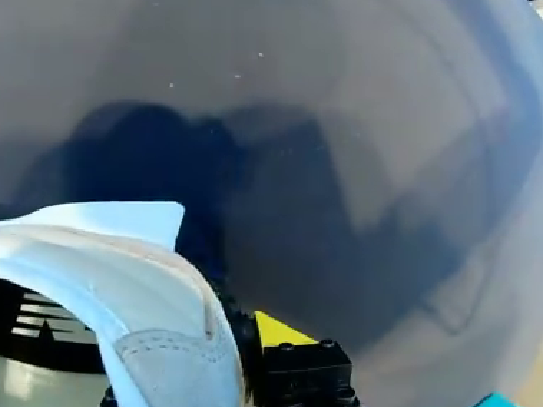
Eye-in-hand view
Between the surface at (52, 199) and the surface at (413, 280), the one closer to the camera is the surface at (52, 199).
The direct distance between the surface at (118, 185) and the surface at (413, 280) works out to 204 mm.
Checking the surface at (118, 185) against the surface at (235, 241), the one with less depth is the surface at (118, 185).
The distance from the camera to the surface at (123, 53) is 131 mm.
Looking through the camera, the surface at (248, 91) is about 154 mm away.
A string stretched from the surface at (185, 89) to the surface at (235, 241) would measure 84 mm.
